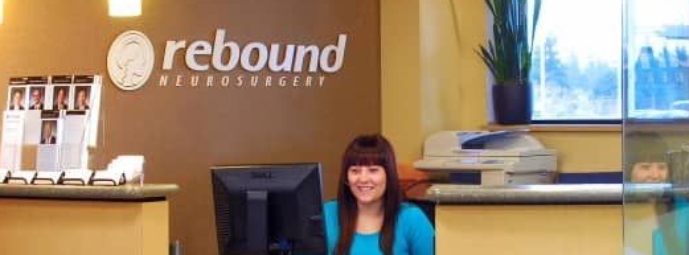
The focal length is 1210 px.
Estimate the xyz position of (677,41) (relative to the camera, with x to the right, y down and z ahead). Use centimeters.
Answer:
(39, -10, 141)

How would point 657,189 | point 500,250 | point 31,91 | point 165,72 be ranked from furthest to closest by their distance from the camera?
point 165,72 > point 31,91 > point 500,250 > point 657,189

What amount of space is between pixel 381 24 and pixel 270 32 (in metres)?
0.60

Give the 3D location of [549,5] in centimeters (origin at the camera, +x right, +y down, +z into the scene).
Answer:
(104, -62, 618)

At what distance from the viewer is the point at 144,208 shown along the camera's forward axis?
12.9 feet

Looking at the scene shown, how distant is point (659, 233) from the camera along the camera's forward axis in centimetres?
162

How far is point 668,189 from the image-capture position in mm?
1531

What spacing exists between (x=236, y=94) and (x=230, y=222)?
1678 mm

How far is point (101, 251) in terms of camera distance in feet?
13.1

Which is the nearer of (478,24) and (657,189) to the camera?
(657,189)

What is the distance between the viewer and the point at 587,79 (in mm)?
6135

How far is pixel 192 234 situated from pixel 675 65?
14.2 ft

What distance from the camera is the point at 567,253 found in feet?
11.7

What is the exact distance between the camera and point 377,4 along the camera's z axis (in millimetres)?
6037

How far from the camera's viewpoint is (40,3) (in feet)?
16.6

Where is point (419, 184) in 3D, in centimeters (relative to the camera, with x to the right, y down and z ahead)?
(36, 27, 572)

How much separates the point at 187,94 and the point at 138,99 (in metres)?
0.25

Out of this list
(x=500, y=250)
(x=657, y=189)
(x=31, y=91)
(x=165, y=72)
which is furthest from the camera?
(x=165, y=72)

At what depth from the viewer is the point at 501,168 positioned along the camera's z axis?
5.44 metres

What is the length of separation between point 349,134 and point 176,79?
3.15 ft

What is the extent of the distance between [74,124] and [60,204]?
375 mm

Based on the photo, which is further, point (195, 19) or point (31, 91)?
point (195, 19)
